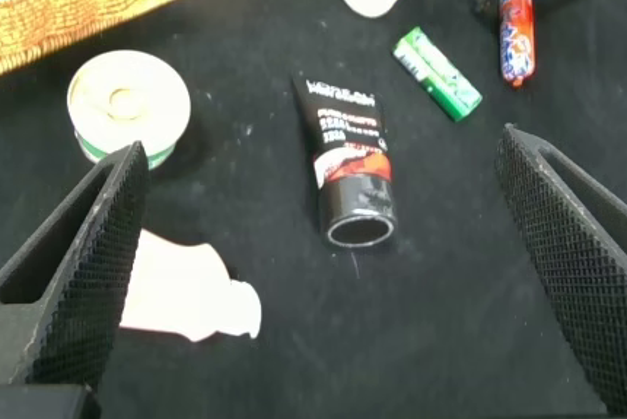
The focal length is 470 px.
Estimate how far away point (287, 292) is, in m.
0.29
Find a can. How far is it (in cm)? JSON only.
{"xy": [129, 107], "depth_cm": 26.3}
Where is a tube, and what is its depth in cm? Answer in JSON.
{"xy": [343, 117], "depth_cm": 32.3}
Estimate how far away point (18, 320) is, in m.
0.07
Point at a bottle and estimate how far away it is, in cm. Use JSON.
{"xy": [184, 300], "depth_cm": 24.3}
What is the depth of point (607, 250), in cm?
8.7
